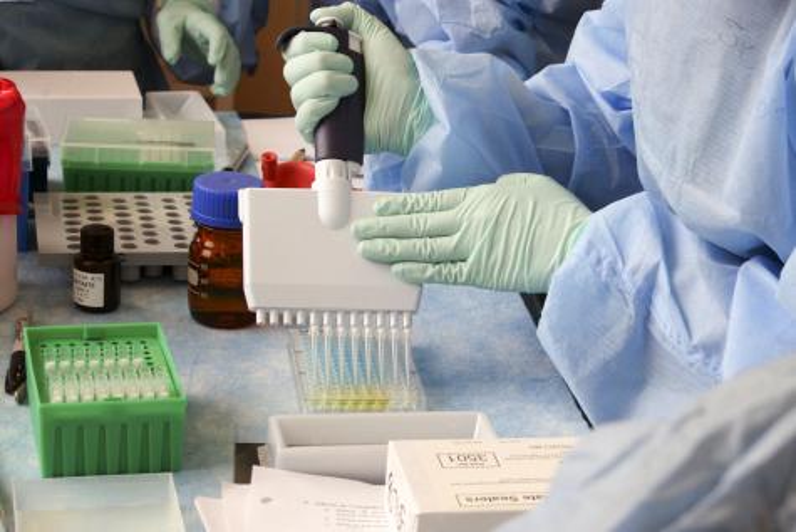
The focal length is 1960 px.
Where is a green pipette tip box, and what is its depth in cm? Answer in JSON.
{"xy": [111, 415], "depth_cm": 121.0}
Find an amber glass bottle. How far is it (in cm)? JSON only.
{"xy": [218, 252], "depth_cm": 138.8}
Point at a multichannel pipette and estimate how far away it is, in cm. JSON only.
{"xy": [329, 259], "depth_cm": 127.3}
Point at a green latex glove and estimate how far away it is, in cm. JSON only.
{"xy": [476, 234], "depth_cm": 135.5}
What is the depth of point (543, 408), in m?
1.34
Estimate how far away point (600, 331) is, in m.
1.26
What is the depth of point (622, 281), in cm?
125.5
